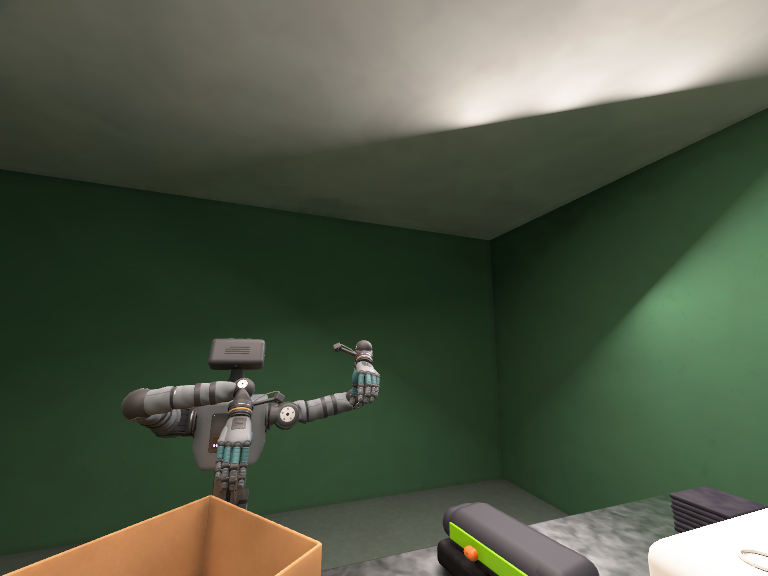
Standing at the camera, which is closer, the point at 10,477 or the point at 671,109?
the point at 671,109

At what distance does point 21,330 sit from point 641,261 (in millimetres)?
4716

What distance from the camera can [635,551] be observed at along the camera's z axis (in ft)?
3.436

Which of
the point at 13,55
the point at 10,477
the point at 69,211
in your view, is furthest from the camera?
the point at 69,211

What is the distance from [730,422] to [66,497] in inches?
175.96

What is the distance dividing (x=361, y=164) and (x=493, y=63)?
3.721 feet

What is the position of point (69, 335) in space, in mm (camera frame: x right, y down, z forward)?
(-2478, 374, 2519)

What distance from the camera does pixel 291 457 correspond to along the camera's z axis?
290.6 centimetres

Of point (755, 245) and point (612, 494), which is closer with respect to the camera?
point (755, 245)

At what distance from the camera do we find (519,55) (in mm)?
1520

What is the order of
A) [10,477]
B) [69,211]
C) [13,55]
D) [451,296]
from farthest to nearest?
[451,296] → [69,211] → [10,477] → [13,55]

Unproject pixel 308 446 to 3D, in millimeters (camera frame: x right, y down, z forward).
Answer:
(-701, 1472, 2970)

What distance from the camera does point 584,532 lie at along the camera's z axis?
3.785 ft

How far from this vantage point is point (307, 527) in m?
2.576

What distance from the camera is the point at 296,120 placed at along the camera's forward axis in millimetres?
1970

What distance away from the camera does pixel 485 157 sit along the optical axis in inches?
91.83

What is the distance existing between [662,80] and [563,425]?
2659 mm

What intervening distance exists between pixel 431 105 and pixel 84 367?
10.473 feet

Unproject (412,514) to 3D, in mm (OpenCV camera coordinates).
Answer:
(249, 1978, 2793)

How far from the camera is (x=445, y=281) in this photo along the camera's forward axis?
3.779 meters

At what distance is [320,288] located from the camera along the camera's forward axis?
3259 mm

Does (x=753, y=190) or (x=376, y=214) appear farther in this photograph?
(x=376, y=214)

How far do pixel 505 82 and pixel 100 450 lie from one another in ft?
12.282
